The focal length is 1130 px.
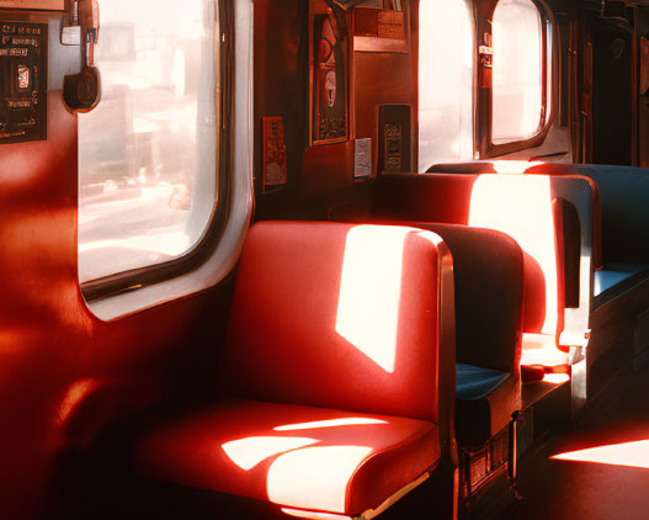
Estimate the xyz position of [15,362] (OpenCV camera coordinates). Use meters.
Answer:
(-0.72, 0.24, 2.73)

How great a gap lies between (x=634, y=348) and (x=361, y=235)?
9.91 ft

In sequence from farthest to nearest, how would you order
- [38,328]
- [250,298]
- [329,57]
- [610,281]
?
[610,281], [329,57], [250,298], [38,328]

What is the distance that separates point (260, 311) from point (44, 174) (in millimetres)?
865

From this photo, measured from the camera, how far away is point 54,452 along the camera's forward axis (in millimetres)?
2882

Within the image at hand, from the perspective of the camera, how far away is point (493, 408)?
3.49m

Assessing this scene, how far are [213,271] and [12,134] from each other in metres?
0.98

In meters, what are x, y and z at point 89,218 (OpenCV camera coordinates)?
(-0.64, -0.11, 3.15)

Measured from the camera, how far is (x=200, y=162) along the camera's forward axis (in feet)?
11.7

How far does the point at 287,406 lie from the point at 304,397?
56 mm

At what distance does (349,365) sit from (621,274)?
2694mm

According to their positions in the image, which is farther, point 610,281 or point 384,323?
point 610,281

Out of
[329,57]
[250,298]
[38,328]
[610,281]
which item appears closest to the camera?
[38,328]

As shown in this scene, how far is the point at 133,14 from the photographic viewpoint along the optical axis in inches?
128

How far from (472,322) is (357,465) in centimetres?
117

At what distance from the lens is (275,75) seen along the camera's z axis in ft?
12.2

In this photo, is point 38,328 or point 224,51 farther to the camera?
point 224,51

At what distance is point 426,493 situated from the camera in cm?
340

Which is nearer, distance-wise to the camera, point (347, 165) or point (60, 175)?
point (60, 175)

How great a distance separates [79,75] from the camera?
2.82 m

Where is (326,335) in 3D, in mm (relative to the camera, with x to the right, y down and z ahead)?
(9, 217, 3260)

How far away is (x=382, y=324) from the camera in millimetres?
3160

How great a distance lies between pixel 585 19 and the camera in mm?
6684
